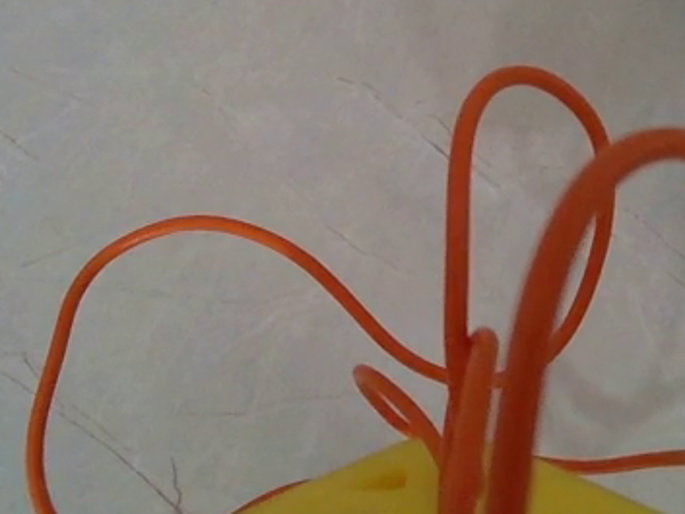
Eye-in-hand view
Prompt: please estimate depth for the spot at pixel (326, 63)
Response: Maybe 6 in.

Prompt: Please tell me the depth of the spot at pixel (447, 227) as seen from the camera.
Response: I'd estimate 6 in.

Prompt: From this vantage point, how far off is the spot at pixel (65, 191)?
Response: I'd estimate 6 in.

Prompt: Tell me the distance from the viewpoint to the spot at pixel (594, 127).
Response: I'd say 6 in.

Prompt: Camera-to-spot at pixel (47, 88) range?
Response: Approximately 6 in.

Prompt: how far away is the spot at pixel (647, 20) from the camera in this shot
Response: About 6 in.

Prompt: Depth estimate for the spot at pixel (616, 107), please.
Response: Roughly 6 in.

